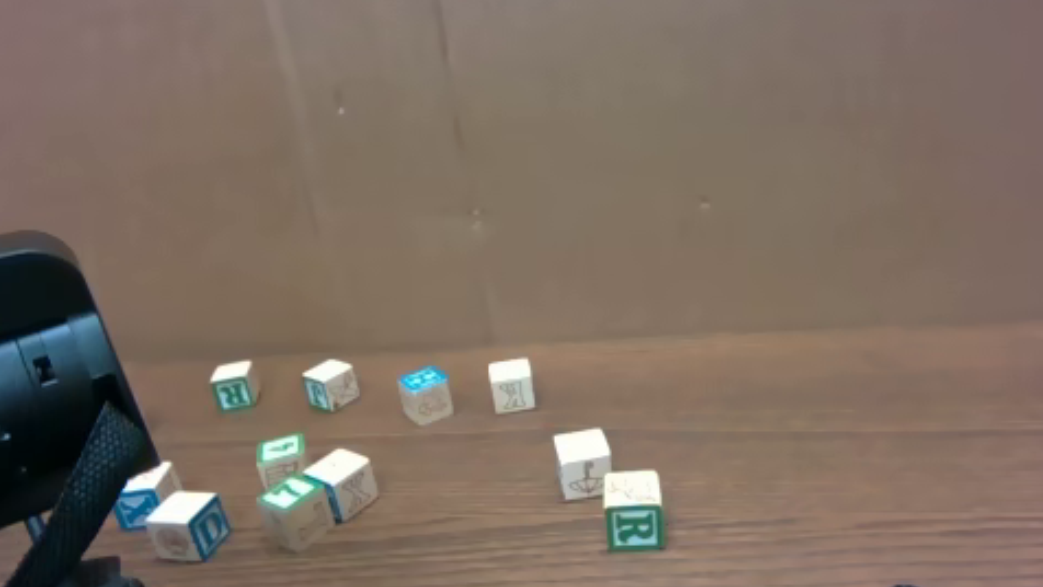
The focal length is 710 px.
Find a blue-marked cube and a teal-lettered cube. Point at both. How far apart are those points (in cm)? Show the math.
Blue-marked cube: pixel (189, 524), depth ≈ 41.1 cm
Teal-lettered cube: pixel (632, 485), depth ≈ 38.6 cm
Difference in the image plane ≈ 25.5 cm
Depth difference = 41.1 − 38.6 = 2.5 cm
Total distance = √(difference in the image plane² + depth difference²) = √(25.5² + 2.5²) = 25.6 cm
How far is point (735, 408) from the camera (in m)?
0.503
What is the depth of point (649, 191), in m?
0.586
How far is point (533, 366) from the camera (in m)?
0.608
